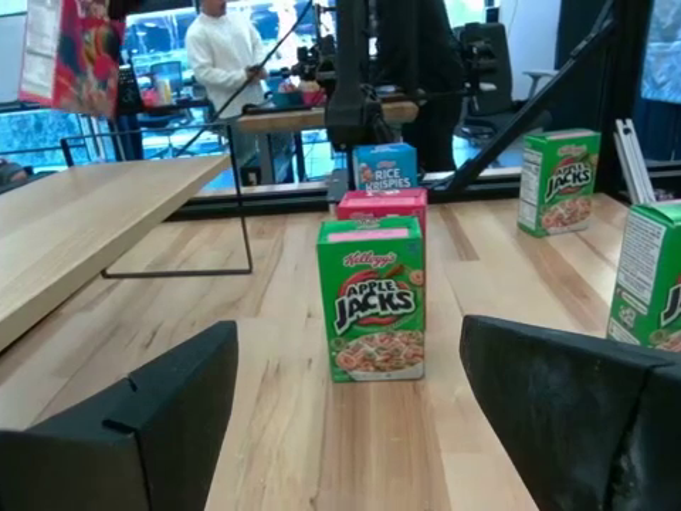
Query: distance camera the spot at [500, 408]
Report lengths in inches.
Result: It's roughly 3.6 inches from the lens.
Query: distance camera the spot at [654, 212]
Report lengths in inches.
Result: It's roughly 12.8 inches from the lens.
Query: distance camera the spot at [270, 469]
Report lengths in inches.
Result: It's roughly 11.4 inches from the lens.
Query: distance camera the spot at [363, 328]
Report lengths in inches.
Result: It's roughly 13.5 inches from the lens.
